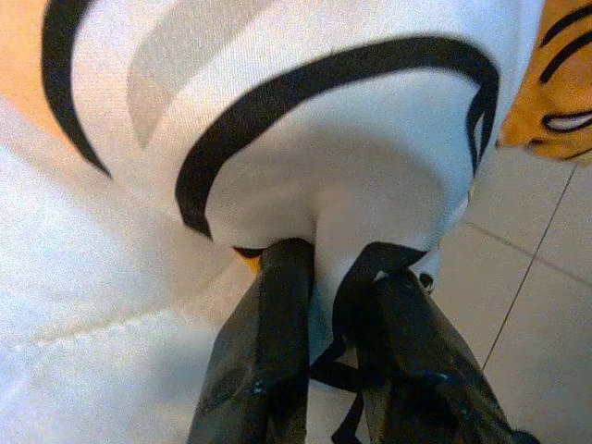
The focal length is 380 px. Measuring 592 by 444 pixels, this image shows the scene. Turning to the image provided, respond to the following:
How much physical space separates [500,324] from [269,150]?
2.170 feet

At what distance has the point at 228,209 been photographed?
76 mm

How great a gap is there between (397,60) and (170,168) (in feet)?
0.14

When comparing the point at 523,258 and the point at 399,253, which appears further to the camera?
the point at 523,258

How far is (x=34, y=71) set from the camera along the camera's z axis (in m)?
0.07

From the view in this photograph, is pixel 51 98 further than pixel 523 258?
No

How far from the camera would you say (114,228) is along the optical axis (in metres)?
0.09

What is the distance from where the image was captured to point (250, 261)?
9.3 centimetres

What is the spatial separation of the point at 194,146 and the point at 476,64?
48 mm

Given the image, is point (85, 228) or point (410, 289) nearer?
point (410, 289)

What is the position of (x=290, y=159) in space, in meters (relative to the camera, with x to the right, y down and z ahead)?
(-0.001, -0.010, 0.064)

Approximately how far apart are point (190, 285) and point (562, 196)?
0.73 metres

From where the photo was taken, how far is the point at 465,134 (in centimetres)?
6.3

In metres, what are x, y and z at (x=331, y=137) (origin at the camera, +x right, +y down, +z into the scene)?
(0.005, -0.014, 0.060)

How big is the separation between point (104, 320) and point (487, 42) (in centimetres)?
10.2

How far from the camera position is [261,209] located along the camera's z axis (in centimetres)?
7.6

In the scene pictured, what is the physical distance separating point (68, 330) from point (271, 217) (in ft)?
0.20

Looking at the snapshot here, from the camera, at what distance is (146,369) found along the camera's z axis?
0.10m

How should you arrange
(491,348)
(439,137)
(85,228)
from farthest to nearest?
(491,348) > (85,228) > (439,137)

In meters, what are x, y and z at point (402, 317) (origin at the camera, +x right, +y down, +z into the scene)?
(0.018, 0.016, 0.063)

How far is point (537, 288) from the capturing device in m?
0.62

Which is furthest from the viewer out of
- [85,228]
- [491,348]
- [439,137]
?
[491,348]

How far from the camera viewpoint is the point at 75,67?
0.203 ft
